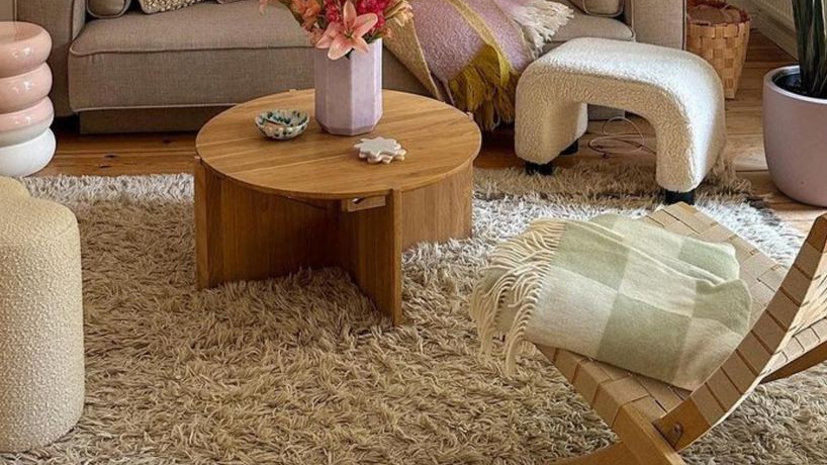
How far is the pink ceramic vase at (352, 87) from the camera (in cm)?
352.9
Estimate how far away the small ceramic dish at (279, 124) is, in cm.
354.9
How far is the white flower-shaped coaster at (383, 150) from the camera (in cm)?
341.8
